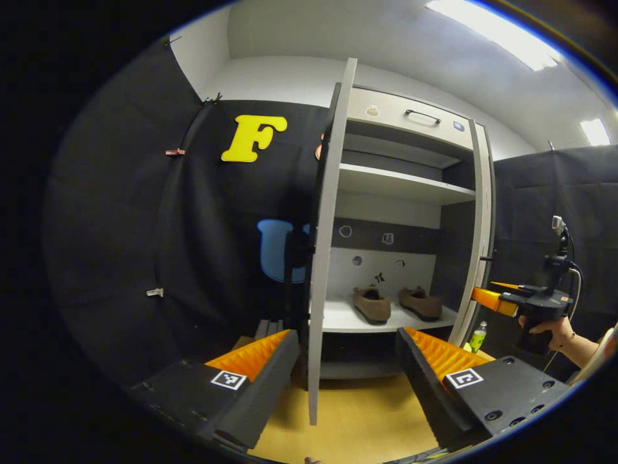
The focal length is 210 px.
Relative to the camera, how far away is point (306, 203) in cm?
98.1

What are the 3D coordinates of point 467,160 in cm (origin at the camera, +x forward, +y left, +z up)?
(53.8, -55.7, 30.8)

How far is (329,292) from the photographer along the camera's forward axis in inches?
29.39

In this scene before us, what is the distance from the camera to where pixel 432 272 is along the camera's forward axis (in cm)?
71.4

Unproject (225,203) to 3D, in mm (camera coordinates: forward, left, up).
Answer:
(904, 395, 150)

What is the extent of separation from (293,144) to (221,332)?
1.169 metres

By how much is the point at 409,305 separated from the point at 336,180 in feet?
1.846

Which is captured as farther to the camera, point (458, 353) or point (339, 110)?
point (339, 110)

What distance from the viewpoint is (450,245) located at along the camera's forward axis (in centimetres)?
62.5

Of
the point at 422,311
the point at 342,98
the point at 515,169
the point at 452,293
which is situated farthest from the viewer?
the point at 515,169

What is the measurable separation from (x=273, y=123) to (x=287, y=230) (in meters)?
0.642

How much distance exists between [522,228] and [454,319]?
879 mm

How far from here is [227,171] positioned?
2.944 feet

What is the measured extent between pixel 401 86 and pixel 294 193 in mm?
1463

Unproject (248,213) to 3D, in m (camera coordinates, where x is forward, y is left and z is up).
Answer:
(0.930, 0.283, 0.096)

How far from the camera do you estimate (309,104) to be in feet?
3.211

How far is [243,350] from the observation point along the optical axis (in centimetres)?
10.5

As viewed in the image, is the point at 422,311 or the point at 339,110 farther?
the point at 422,311

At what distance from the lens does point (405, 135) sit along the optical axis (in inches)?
20.05

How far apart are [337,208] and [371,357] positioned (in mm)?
621

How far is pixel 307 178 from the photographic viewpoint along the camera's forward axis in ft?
3.213

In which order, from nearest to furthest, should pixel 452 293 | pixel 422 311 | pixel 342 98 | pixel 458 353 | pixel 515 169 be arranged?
1. pixel 458 353
2. pixel 342 98
3. pixel 422 311
4. pixel 452 293
5. pixel 515 169
